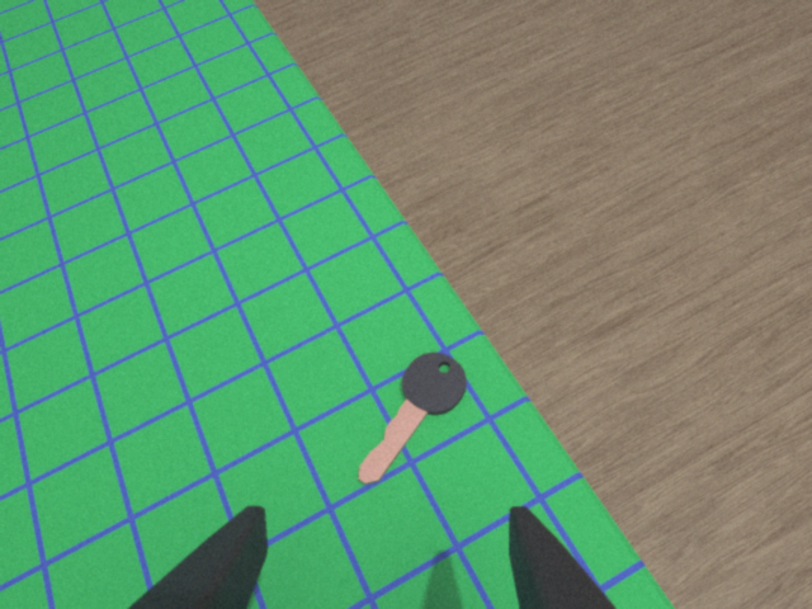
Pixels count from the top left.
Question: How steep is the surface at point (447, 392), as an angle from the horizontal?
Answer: approximately 0 deg

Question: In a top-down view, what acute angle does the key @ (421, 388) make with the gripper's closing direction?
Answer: approximately 64 deg

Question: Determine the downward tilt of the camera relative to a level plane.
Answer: approximately 59 deg

